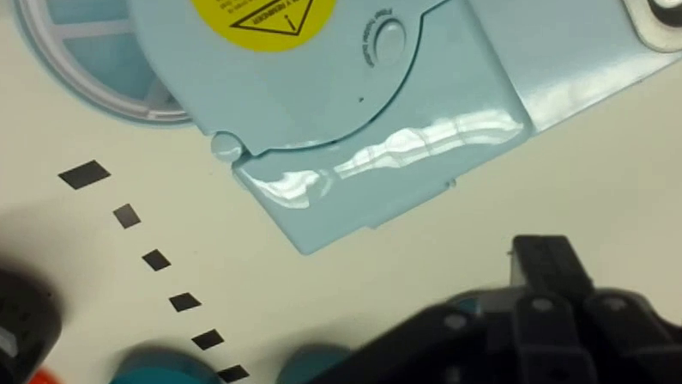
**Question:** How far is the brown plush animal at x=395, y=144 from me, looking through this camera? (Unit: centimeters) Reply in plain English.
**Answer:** This image doesn't seem to have a brown plush animal in it.

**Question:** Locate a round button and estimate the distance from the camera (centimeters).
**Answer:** x=389, y=40, 28 cm

